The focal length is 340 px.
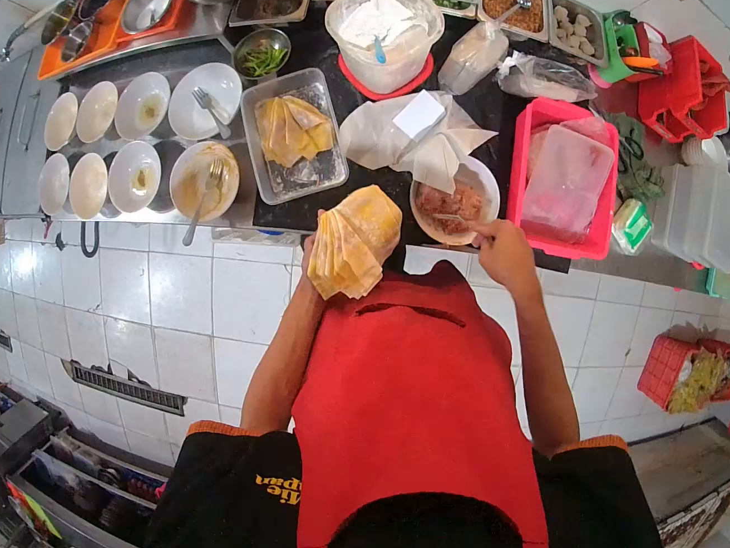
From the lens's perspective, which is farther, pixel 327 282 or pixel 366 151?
pixel 366 151

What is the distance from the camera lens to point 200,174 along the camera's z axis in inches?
24.69

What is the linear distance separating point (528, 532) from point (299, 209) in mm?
623

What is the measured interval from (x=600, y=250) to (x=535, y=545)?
603 mm

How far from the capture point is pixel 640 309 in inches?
64.46

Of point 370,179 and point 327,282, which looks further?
point 370,179

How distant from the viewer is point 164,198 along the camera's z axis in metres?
0.66

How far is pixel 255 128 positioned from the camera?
62.5 centimetres

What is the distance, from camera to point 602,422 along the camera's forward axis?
166.6 cm

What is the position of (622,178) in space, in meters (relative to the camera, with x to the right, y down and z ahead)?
(0.625, -0.244, 0.642)

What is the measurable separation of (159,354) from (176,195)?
4.732 feet

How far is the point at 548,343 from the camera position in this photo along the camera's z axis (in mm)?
417

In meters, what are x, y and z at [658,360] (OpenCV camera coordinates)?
(1.899, 0.543, 1.561)

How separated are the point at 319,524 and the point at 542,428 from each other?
0.36 meters

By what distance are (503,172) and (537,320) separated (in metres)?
0.36

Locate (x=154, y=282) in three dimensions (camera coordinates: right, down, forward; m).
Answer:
(-1.143, 0.034, 1.602)

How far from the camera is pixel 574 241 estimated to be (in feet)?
2.19

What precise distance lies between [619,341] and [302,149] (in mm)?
2058

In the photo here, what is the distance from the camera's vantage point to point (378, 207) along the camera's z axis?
1.736 ft

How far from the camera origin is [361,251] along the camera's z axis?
0.51m
